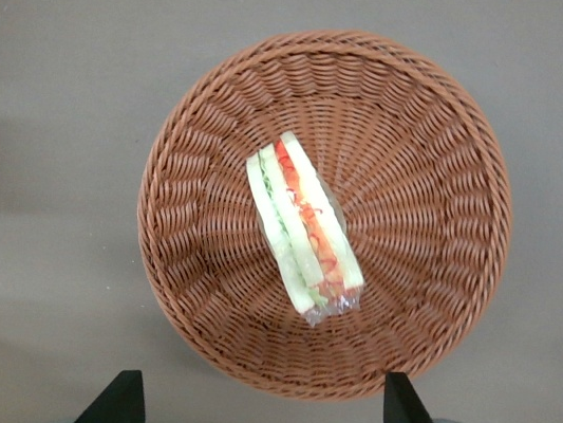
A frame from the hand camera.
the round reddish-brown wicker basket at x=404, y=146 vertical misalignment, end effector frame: Up: 4 inches.
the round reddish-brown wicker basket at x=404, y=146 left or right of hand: Right.
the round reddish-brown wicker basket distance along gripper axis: 8 inches.
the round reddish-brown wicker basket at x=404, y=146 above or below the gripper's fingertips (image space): Above.
